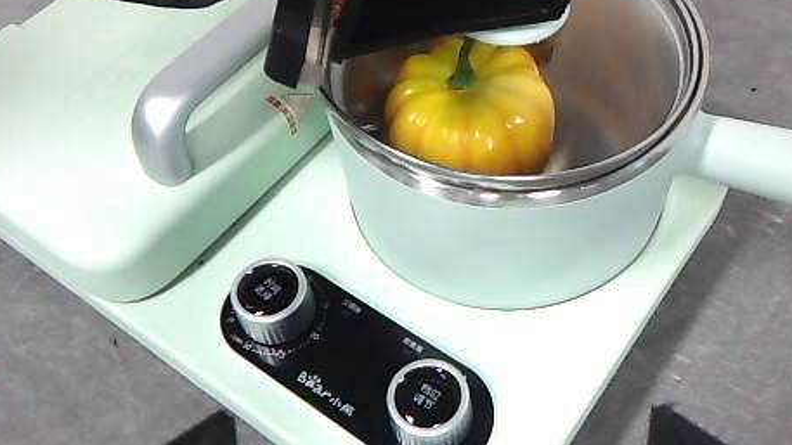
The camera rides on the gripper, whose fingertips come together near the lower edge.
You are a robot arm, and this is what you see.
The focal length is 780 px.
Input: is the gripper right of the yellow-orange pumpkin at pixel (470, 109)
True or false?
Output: false
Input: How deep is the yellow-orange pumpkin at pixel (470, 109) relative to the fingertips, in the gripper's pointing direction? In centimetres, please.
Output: about 24.3 cm
